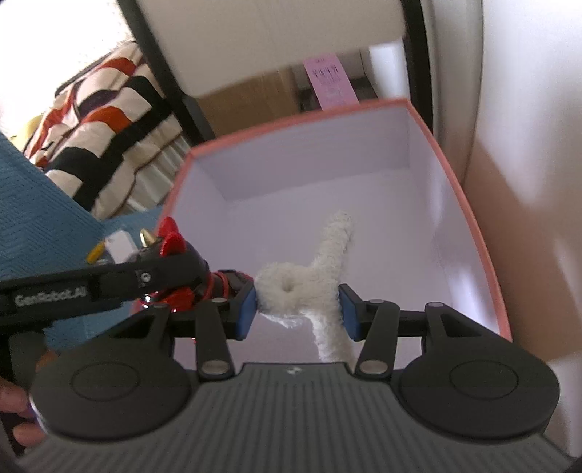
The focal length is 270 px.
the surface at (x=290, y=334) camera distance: 0.284 m
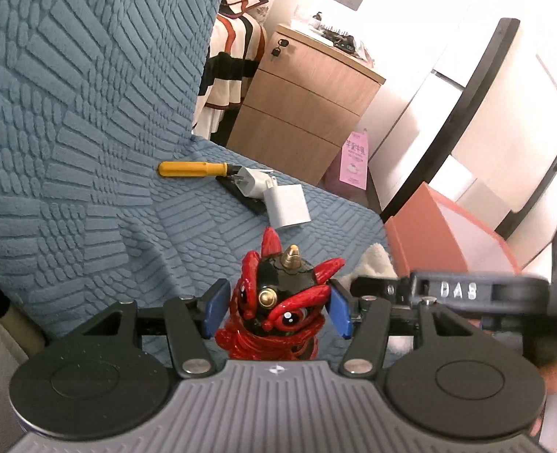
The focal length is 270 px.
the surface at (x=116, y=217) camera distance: 0.246 m
